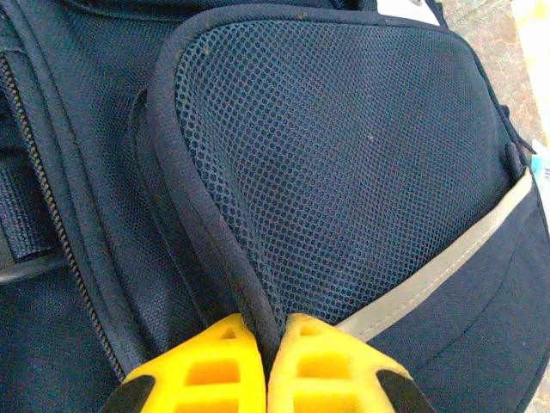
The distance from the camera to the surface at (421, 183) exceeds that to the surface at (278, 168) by 0.039 metres.
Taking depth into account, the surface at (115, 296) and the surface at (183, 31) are 0.073 metres apart.
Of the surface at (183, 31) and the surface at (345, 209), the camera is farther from the surface at (345, 209).
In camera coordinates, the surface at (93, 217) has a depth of 0.096 metres.
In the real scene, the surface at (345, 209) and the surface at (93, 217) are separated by 0.077 metres, point to point.
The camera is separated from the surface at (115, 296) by 0.094 metres.
